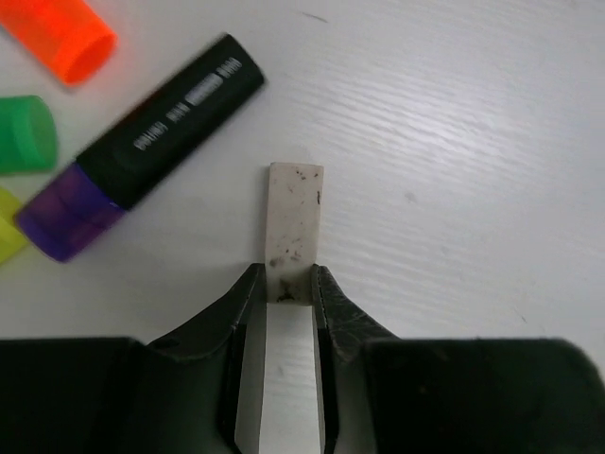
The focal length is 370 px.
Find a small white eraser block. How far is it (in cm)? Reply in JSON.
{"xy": [295, 183], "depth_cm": 14.5}
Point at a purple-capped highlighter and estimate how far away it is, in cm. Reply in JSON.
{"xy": [129, 160], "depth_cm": 13.2}
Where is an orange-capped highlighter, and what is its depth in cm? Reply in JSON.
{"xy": [61, 32], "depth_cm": 12.5}
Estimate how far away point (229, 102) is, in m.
0.135
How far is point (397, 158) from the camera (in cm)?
15.5
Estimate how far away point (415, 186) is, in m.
0.157
